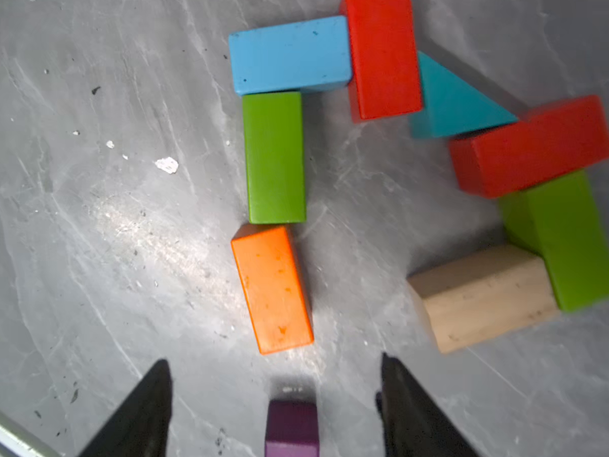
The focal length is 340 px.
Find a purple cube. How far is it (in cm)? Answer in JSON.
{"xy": [291, 446], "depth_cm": 18.0}
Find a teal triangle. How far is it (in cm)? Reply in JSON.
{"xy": [450, 104], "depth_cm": 15.8}
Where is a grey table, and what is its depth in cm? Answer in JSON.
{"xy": [28, 152], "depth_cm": 20.5}
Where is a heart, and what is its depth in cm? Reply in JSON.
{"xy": [380, 61], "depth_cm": 15.8}
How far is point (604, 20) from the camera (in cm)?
17.7
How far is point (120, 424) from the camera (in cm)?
7.7
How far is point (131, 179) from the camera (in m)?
0.202
